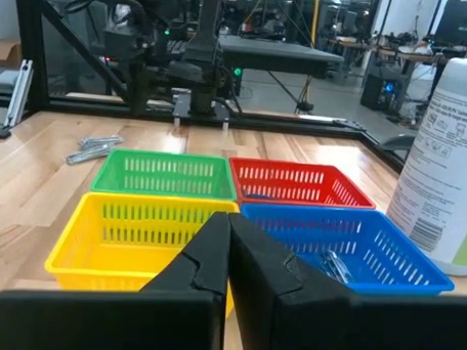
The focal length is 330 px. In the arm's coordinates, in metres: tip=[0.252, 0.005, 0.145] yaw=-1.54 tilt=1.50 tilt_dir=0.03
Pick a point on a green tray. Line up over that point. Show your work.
Green tray: at (138, 171)
Going straight down, the gripper lands: below the image
Error right in the image: about -0.083 m
Error up in the image: about 0.307 m
Image right, in the arm's axes = (cos(yaw), sin(yaw)) = (cos(-1.54), sin(-1.54)) = (0.031, -1.000)
Image up, in the arm's axes = (-sin(yaw), cos(yaw)) = (1.000, 0.031)
Move = error right * image right + error up * image up = -0.083 * (0.031, -1.000) + 0.307 * (1.000, 0.031) = (0.304, 0.093) m
Target = tip + move = (0.252, 0.005) + (0.304, 0.093) = (0.556, 0.098) m
Distance to move = sqrt(0.304^2 + 0.093^2) = 0.318 m
Lined up before moving (within 0.02 m)? 0.318 >= 0.02, so no
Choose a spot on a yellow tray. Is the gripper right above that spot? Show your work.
Yellow tray: at (127, 232)
Going straight down, the gripper lands: below the image
Error right in the image: about -0.073 m
Error up in the image: about 0.191 m
Image right, in the arm's axes = (cos(yaw), sin(yaw)) = (cos(-1.54), sin(-1.54)) = (0.031, -1.000)
Image up, in the arm's axes = (-sin(yaw), cos(yaw)) = (1.000, 0.031)
Move = error right * image right + error up * image up = -0.073 * (0.031, -1.000) + 0.191 * (1.000, 0.031) = (0.189, 0.079) m
Target = tip + move = (0.252, 0.005) + (0.189, 0.079) = (0.441, 0.084) m
Distance to move = sqrt(0.189^2 + 0.079^2) = 0.205 m
Lined up (within 0.02 m)? 0.205 >= 0.02, so no
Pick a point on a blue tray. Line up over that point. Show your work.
Blue tray: at (391, 268)
Going straight down, the gripper lands: below the image
Error right in the image: about 0.181 m
Error up in the image: about 0.152 m
Image right, in the arm's axes = (cos(yaw), sin(yaw)) = (cos(-1.54), sin(-1.54)) = (0.031, -1.000)
Image up, in the arm's axes = (-sin(yaw), cos(yaw)) = (1.000, 0.031)
Move = error right * image right + error up * image up = 0.181 * (0.031, -1.000) + 0.152 * (1.000, 0.031) = (0.158, -0.176) m
Target = tip + move = (0.252, 0.005) + (0.158, -0.176) = (0.410, -0.171) m
Distance to move = sqrt(0.158^2 + (-0.176)^2) = 0.237 m
Lined up before moving (within 0.02 m)? 0.237 >= 0.02, so no
